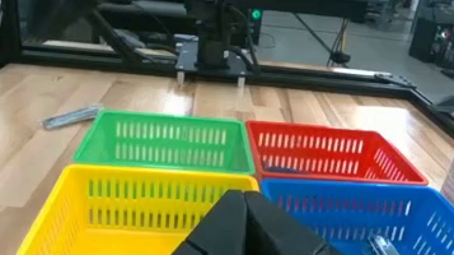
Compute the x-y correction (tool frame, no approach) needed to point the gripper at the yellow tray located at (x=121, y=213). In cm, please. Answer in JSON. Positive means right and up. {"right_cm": -8.4, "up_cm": -12.4}
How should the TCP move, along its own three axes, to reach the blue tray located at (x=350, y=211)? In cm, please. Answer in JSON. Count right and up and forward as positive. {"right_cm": 10.8, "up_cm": -12.6, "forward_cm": 20.9}
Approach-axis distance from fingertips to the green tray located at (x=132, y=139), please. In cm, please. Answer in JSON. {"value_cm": 31.5}
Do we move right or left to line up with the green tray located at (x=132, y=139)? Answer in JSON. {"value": "left"}
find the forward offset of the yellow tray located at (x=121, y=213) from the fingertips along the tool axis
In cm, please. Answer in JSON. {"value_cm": 20.0}
